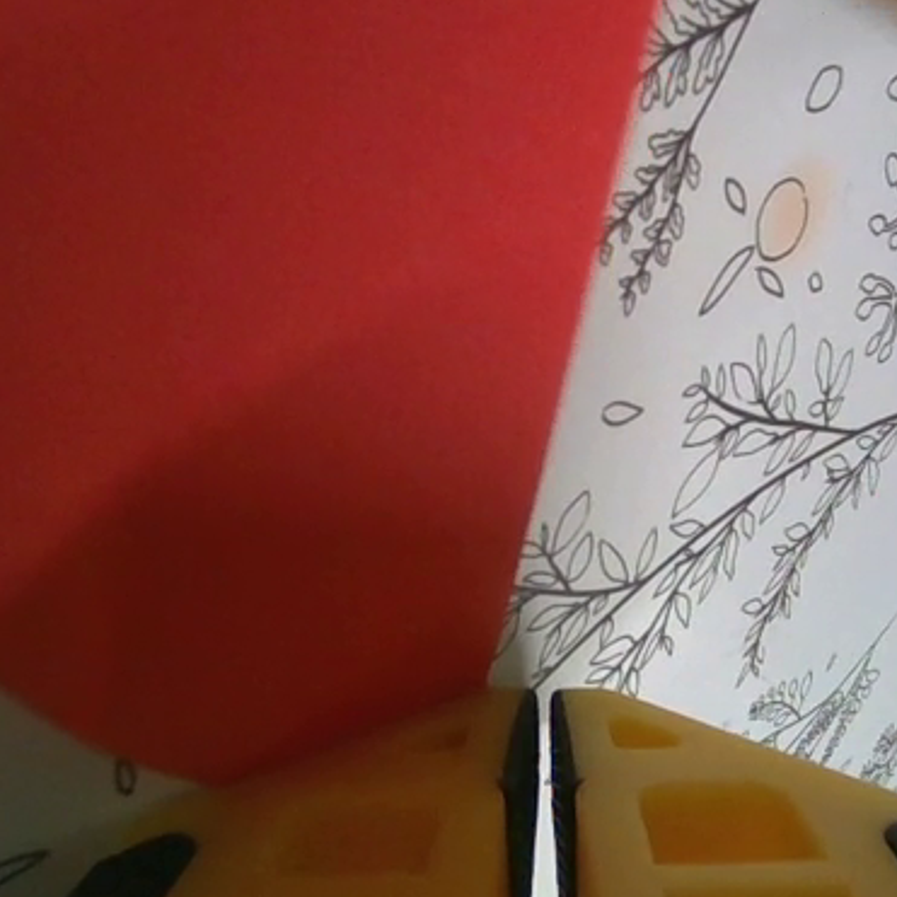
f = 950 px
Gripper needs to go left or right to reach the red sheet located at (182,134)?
left
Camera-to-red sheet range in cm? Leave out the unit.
5.4
